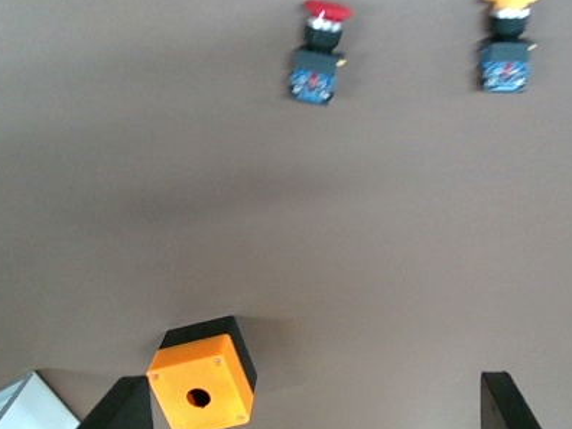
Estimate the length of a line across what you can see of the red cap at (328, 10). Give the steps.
True size ≈ 3.7 cm
Opposite edges: (305, 6), (352, 15)
Apparent size = sqrt((352 - 305)^2 + (15 - 6)^2) = 48 px
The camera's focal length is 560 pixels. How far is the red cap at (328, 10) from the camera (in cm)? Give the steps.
Distance from the camera = focal length * true size / apparent size = 560 * 3.7 / 48 = 43.2 cm
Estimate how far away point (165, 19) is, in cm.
45.0
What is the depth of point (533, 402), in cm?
58.8
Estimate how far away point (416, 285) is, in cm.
53.7
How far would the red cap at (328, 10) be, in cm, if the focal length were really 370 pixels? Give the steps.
Distance from the camera = focal length * true size / apparent size = 370 * 3.7 / 48 = 28.5 cm
